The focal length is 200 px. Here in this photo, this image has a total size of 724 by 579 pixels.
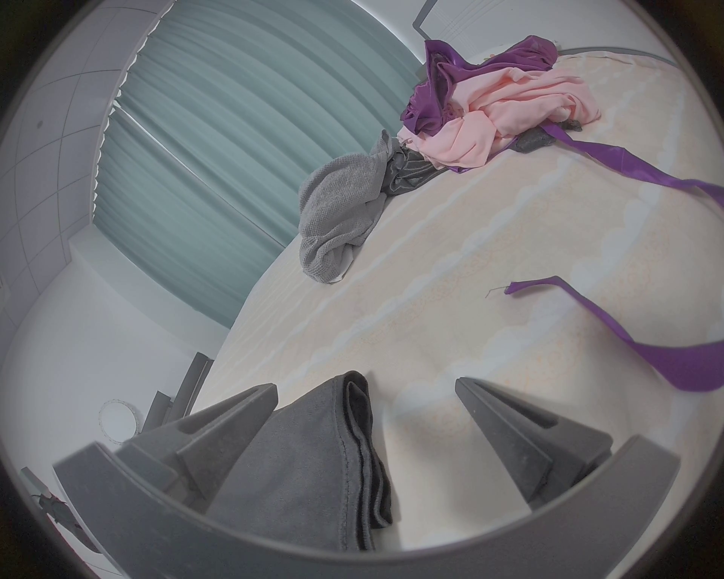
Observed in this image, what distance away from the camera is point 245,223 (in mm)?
1441

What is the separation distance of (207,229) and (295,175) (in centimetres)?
97.5

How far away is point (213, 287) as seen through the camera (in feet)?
6.041

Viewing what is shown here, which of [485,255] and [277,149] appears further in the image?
[277,149]

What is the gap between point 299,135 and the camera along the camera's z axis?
3.524ft

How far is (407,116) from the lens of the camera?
0.224m

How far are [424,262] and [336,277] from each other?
135 mm

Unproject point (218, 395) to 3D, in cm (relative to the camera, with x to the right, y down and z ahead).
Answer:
(-40.2, 29.6, 43.1)

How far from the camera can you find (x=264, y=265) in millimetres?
1697

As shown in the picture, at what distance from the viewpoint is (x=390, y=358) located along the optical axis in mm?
127

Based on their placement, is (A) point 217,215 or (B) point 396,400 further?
(A) point 217,215

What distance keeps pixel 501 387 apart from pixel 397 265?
138mm

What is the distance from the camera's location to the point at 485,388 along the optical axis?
71 mm

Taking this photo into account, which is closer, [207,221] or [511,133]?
[511,133]

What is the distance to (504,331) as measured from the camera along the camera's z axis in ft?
0.273

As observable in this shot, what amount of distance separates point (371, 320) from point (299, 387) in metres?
0.103

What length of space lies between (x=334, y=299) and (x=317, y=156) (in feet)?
4.427

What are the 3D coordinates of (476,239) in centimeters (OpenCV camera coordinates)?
(8.6, -3.7, 13.0)

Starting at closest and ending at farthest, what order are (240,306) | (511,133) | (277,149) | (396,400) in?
(396,400)
(511,133)
(277,149)
(240,306)

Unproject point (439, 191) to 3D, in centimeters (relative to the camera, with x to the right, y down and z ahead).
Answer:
(9.5, -12.0, 21.4)

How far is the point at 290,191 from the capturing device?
1315 millimetres

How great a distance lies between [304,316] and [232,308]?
2304 millimetres

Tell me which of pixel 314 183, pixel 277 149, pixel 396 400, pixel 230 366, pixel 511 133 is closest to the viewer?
pixel 396 400
